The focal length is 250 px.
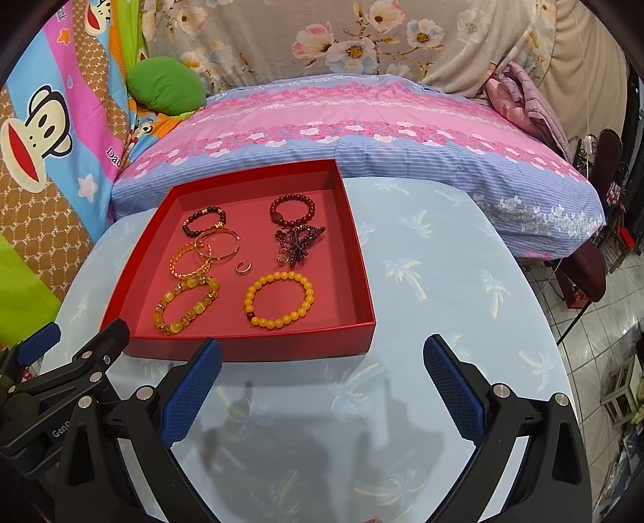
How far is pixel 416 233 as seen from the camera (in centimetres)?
27.4

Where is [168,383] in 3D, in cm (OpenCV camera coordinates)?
(-5.3, 3.9, 6.7)

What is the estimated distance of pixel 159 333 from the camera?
0.208 m

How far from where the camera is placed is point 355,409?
6.40 inches

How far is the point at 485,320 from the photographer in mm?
197

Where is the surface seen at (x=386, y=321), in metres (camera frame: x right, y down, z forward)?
(0.054, 0.043, 0.208)

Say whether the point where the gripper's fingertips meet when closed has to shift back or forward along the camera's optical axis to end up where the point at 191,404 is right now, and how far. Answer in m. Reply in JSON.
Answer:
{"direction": "back", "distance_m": 0.058}

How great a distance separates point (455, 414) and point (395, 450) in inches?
4.07

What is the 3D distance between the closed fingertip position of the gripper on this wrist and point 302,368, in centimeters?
7.2

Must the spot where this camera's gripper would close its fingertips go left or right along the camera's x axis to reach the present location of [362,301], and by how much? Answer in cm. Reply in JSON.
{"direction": "right", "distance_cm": 2.9}

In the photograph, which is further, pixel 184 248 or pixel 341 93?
pixel 341 93

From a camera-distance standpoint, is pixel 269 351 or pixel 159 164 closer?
pixel 269 351

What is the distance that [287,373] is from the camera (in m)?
0.184

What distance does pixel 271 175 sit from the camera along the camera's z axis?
317 mm

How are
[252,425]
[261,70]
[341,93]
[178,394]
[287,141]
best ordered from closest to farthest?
[178,394] < [252,425] < [287,141] < [341,93] < [261,70]

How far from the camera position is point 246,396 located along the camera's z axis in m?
0.172

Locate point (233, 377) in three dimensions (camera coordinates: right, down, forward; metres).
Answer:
(-0.073, 0.088, 0.182)

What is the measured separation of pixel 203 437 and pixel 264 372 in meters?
0.078

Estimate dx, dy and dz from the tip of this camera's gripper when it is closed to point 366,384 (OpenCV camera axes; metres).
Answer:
(0.032, 0.050, 0.045)

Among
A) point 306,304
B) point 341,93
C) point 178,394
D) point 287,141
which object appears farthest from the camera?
point 341,93

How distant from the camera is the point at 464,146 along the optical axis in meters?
0.395

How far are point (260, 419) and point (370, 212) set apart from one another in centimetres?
25.8

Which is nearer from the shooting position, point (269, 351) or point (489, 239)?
point (269, 351)

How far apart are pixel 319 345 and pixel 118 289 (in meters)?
0.210

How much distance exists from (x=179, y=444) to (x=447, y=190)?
45.3 cm

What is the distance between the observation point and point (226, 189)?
0.323m

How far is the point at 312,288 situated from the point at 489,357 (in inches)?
6.94
